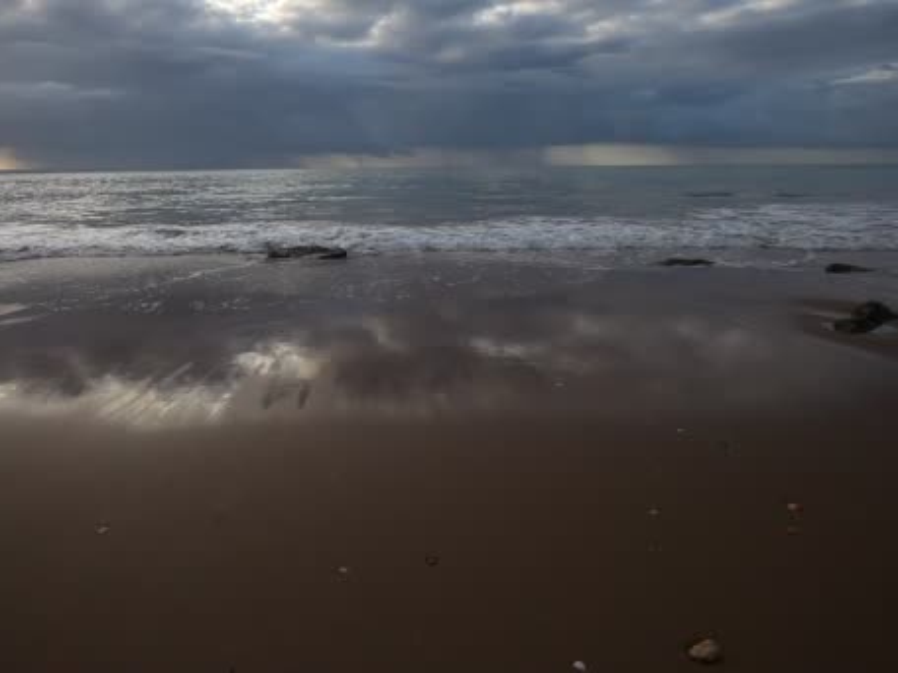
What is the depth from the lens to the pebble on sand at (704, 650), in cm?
303.1
